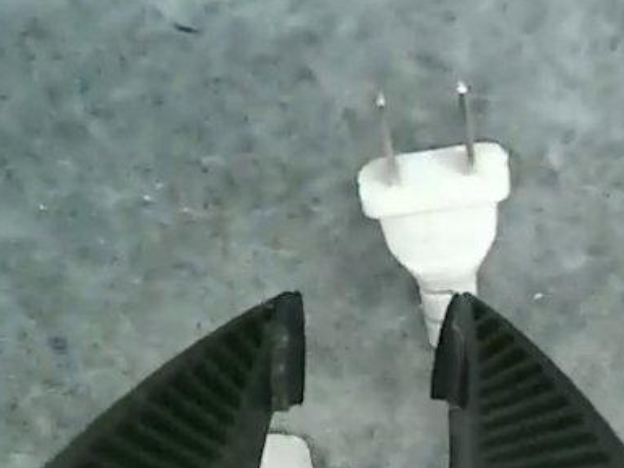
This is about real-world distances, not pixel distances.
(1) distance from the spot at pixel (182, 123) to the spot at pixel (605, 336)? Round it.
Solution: about 0.09 meters
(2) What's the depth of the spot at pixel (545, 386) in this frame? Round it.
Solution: about 0.10 meters
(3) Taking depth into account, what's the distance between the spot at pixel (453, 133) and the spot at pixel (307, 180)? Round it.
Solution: about 0.03 meters
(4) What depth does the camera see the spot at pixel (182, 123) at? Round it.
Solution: about 0.12 meters
